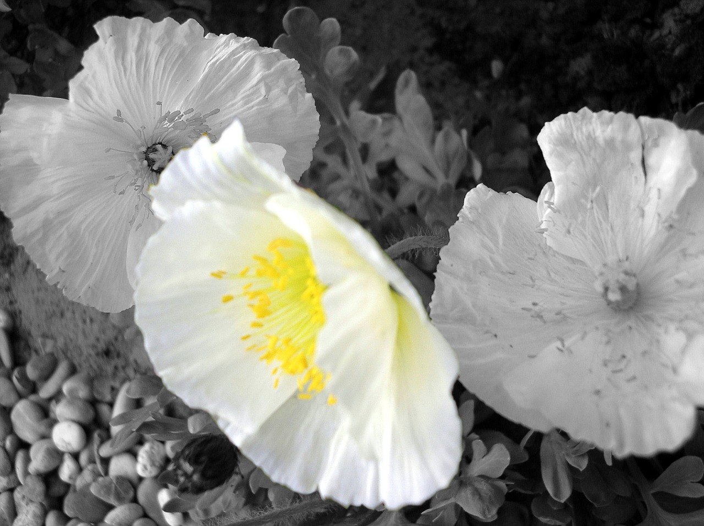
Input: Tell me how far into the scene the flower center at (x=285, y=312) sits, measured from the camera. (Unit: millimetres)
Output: 178 millimetres.
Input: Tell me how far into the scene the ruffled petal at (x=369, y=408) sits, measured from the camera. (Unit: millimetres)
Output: 159 millimetres.
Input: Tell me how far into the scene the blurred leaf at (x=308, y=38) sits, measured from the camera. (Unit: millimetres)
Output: 250 millimetres.
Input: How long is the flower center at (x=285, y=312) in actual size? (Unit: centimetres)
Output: 2.7 centimetres.
